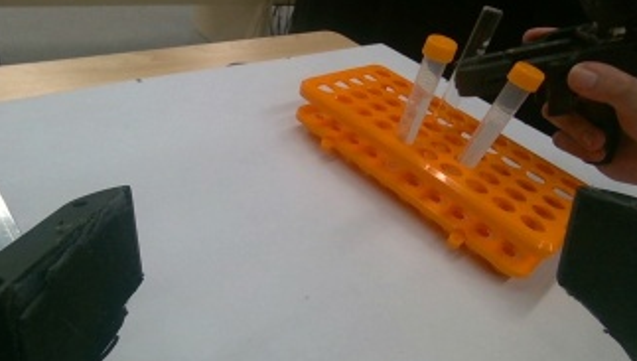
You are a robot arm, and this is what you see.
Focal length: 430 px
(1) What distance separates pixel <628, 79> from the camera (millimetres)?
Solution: 306
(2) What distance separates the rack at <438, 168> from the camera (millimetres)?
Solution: 327
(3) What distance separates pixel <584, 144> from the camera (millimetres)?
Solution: 353
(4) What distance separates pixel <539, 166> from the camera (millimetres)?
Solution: 372
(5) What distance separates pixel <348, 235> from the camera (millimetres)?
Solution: 315
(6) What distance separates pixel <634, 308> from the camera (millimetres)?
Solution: 78
